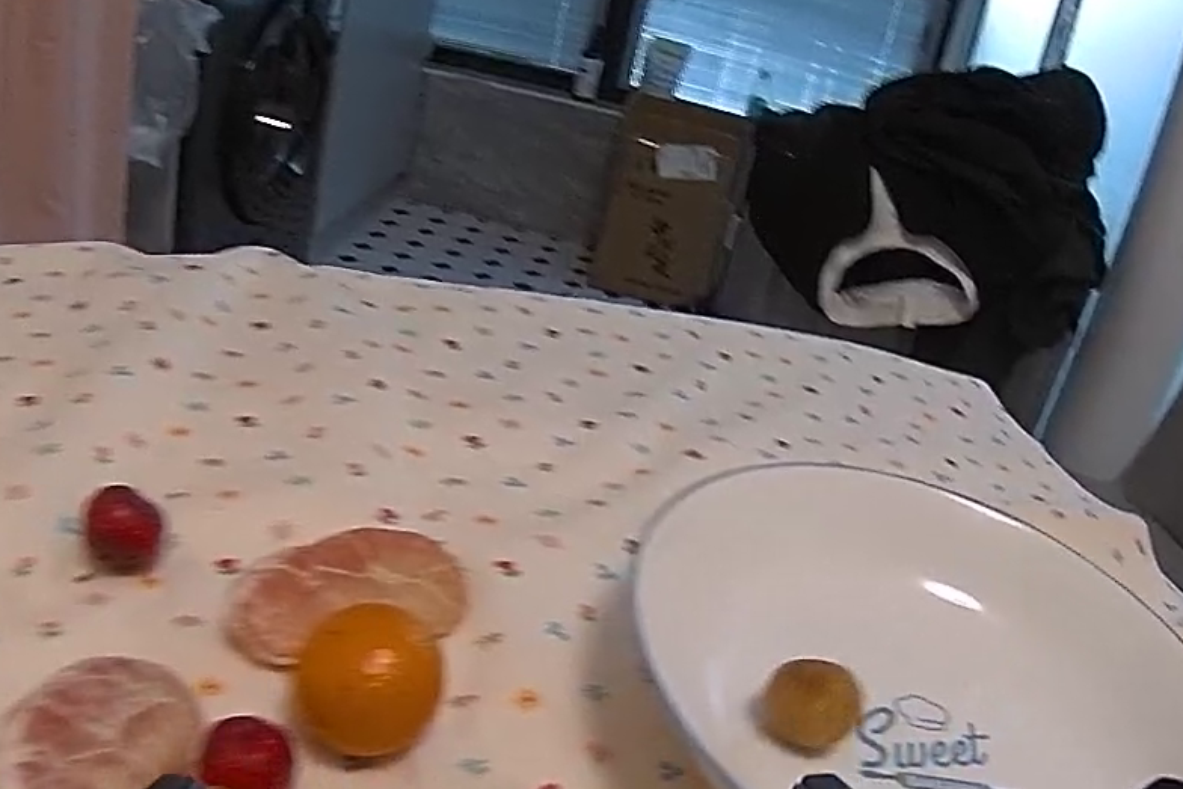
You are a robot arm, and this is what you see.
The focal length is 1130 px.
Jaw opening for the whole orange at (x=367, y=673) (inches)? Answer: 1.4 in
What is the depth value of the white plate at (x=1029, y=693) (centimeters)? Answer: 34.5 cm
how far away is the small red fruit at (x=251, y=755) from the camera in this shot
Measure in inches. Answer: 9.9 in
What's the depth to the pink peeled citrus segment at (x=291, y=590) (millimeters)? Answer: 306 mm
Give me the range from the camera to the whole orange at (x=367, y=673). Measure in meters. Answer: 0.268 m
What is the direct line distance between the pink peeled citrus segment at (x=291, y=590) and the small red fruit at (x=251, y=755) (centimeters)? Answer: 6.5 cm
